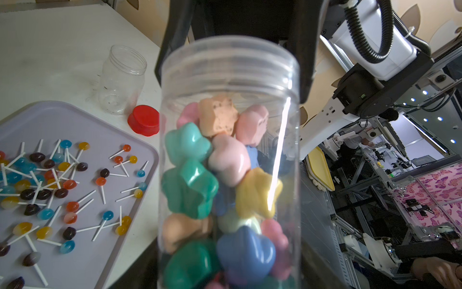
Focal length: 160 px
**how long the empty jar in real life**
About 14.0 cm

